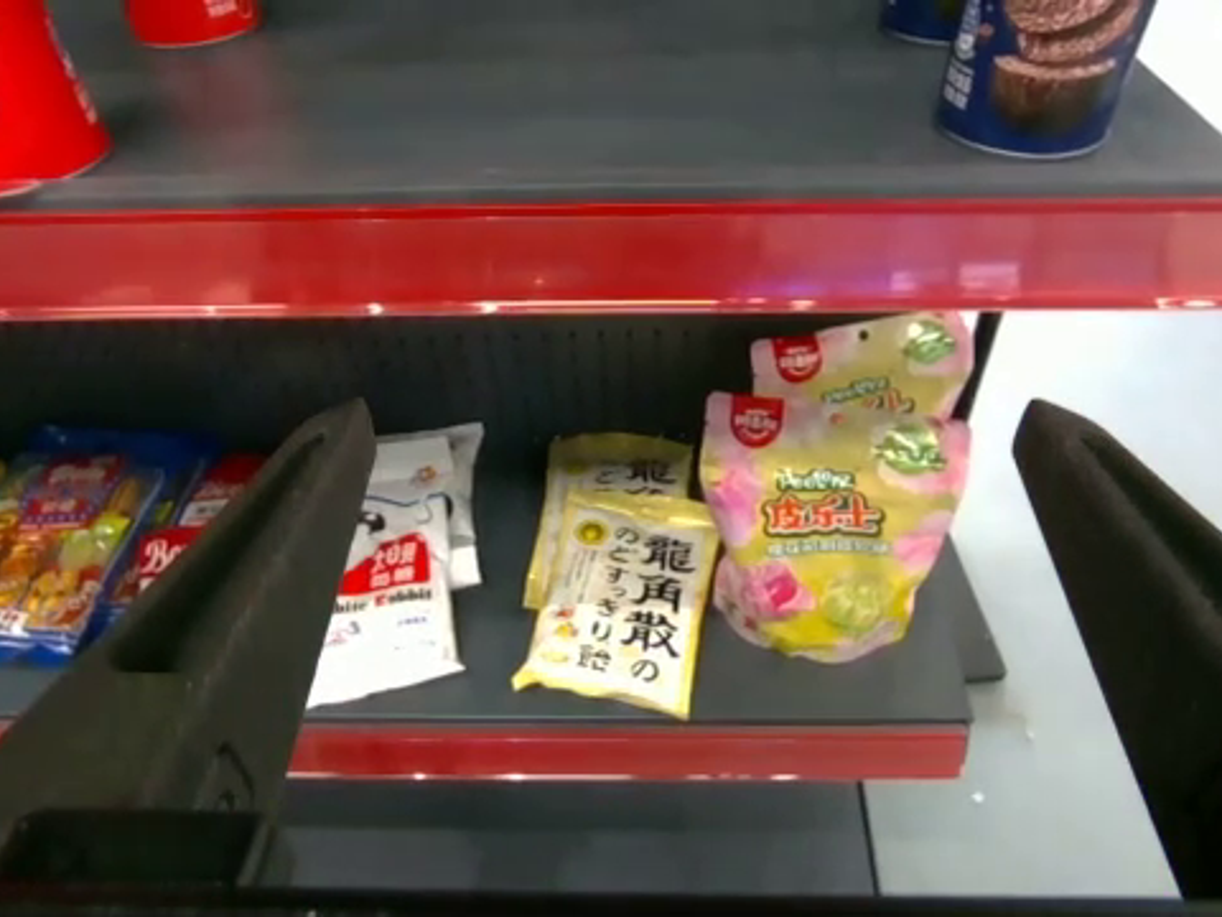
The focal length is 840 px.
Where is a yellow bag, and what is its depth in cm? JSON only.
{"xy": [625, 602], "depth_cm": 66.2}
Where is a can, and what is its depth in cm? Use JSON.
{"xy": [1045, 52], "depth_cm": 29.7}
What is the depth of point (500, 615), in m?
0.69
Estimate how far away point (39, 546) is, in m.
0.71
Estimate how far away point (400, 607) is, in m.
0.66
